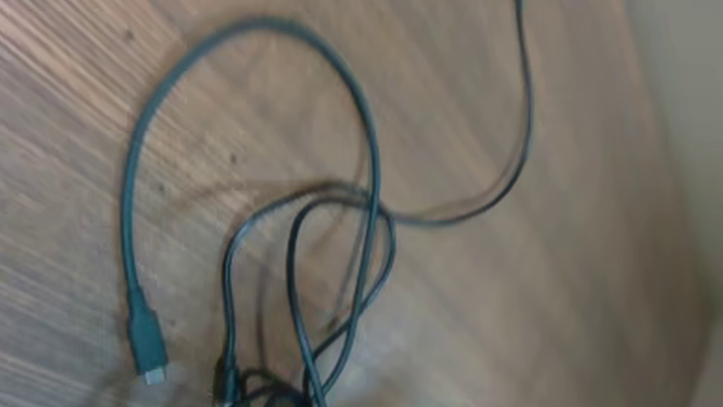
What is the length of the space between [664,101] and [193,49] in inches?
21.59

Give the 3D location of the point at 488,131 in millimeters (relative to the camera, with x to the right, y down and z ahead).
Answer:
(85, -48, 408)

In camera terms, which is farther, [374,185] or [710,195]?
[710,195]

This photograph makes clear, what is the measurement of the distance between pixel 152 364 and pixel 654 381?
2.342 ft

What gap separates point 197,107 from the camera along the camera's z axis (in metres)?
0.251

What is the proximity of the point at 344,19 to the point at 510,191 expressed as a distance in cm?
19.8

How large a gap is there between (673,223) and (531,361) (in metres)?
0.346

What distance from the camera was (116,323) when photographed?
9.29 inches

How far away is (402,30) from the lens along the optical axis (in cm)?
33.5

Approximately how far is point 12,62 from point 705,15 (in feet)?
1.777

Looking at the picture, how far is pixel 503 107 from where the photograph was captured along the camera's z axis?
0.418 meters

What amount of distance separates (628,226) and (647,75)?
6.01 inches

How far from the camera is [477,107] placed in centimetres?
39.5

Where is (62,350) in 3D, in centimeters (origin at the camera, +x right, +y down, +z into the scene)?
(-11.1, 5.4, 22.2)

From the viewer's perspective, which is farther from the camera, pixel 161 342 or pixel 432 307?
pixel 432 307

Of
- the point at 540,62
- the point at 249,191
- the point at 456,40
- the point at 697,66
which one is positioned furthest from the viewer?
the point at 697,66

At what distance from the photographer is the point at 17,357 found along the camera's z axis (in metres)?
0.211

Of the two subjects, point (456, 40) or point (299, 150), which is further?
point (456, 40)

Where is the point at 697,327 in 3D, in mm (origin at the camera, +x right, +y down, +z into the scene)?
(497, 184, 879)

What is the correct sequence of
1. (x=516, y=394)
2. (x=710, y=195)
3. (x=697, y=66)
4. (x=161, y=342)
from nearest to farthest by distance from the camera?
(x=161, y=342), (x=516, y=394), (x=697, y=66), (x=710, y=195)

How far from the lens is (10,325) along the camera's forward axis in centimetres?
20.8

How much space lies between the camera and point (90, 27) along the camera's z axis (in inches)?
8.54

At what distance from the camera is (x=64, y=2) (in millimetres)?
209
